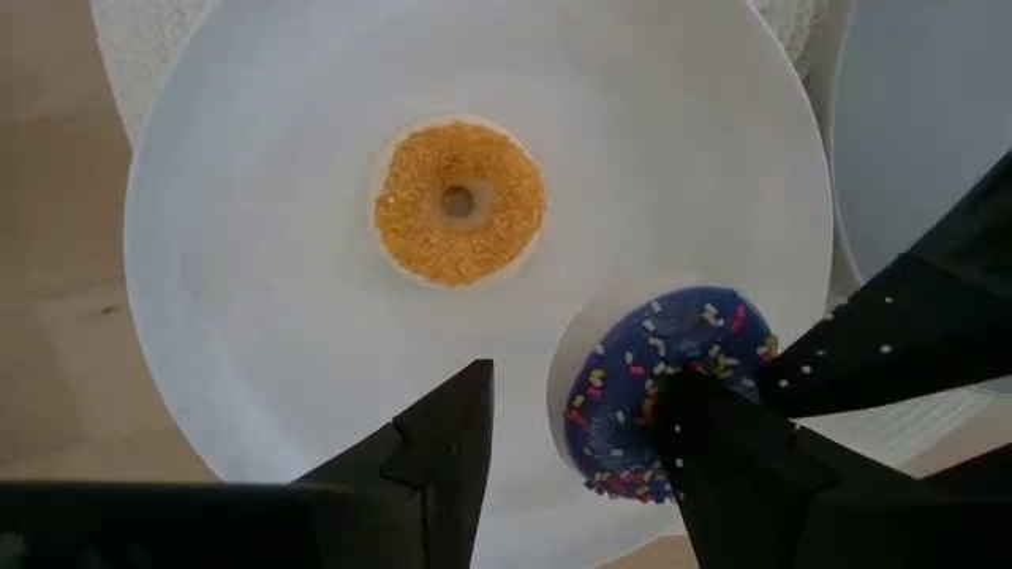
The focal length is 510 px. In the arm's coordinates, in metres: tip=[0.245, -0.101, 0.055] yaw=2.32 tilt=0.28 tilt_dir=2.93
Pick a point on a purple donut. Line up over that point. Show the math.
Purple donut: pixel (688, 342)
Spot straight below the gripper: (557, 378)
Gap right in the image ≈ 0.019 m
Gap up in the image ≈ 0.013 m
Image right, in the arm's axes = (cos(yaw), sin(yaw)) = (cos(2.32), sin(2.32)) = (-0.681, 0.732)
Image up, in the arm's axes = (-sin(yaw), cos(yaw)) = (-0.732, -0.681)
Move = gap right × image right + gap up × image up = 0.019 × (-0.681, 0.732) + 0.013 × (-0.732, -0.681) = (-0.022, 0.005) m
New position = tip + move = (0.245, -0.101) + (-0.022, 0.005) = (0.223, -0.096) m
Length of the move = √((-0.022)² + 0.005²) = 0.023 m
Lined up before moving (within 0.02 m)? 0.023 ≥ 0.02, so no
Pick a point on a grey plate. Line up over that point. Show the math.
Grey plate: pixel (935, 128)
Spot straight below the gripper: (557, 378)
Gap right in the image ≈ 0.153 m
Gap up in the image ≈ 0.060 m
Image right, in the arm's axes = (cos(yaw), sin(yaw)) = (cos(2.32), sin(2.32)) = (-0.681, 0.732)
Image up, in the arm's axes = (-sin(yaw), cos(yaw)) = (-0.732, -0.681)
Move = gap right × image right + gap up × image up = 0.153 × (-0.681, 0.732) + 0.060 × (-0.732, -0.681) = (-0.148, 0.071) m
New position = tip + move = (0.245, -0.101) + (-0.148, 0.071) = (0.097, -0.030) m
Length of the move = √((-0.148)² + 0.071²) = 0.164 m
Lined up before moving (within 0.02 m)? 0.164 ≥ 0.02, so no
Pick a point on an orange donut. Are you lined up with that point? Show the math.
Orange donut: pixel (459, 201)
Spot straight below the gripper: (557, 378)
Gap right in the image ≈ -0.016 m
Gap up in the image ≈ 0.037 m
Image right, in the arm's axes = (cos(yaw), sin(yaw)) = (cos(2.32), sin(2.32)) = (-0.681, 0.732)
Image up, in the arm's axes = (-sin(yaw), cos(yaw)) = (-0.732, -0.681)
Move = gap right × image right + gap up × image up = -0.016 × (-0.681, 0.732) + 0.037 × (-0.732, -0.681) = (-0.016, -0.037) m
New position = tip + move = (0.245, -0.101) + (-0.016, -0.037) = (0.229, -0.138) m
Length of the move = √((-0.016)² + (-0.037)²) = 0.040 m
Lined up (within 0.02 m)? 0.040 ≥ 0.02, so no
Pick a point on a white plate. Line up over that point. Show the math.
White plate: pixel (271, 316)
Spot straight below the gripper: (557, 378)
Gap right in the image ≈ -0.068 m
Gap up in the image ≈ 0.005 m
Image right, in the arm's axes = (cos(yaw), sin(yaw)) = (cos(2.32), sin(2.32)) = (-0.681, 0.732)
Image up, in the arm's axes = (-sin(yaw), cos(yaw)) = (-0.732, -0.681)
Move = gap right × image right + gap up × image up = -0.068 × (-0.681, 0.732) + 0.005 × (-0.732, -0.681) = (0.043, -0.053) m
New position = tip + move = (0.245, -0.101) + (0.043, -0.053) = (0.288, -0.154) m
Length of the move = √(0.043² + (-0.053)²) = 0.068 m
Lined up before moving (within 0.02 m)? 0.068 ≥ 0.02, so no
